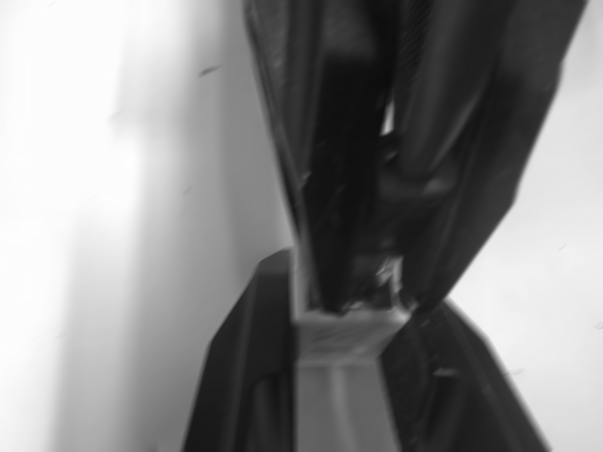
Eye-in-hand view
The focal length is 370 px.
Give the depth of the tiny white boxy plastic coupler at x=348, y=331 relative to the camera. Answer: 7cm, roughly.
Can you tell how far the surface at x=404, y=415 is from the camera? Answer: Estimated at 7cm.
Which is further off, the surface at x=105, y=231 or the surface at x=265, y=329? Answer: That would be the surface at x=105, y=231.
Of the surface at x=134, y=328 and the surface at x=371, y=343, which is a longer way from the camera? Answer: The surface at x=134, y=328 is further away.
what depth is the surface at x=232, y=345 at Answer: I'd estimate 6cm.
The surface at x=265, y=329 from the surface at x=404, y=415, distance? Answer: 3cm or so.
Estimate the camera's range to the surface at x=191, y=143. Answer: The surface at x=191, y=143 sits about 12cm away.
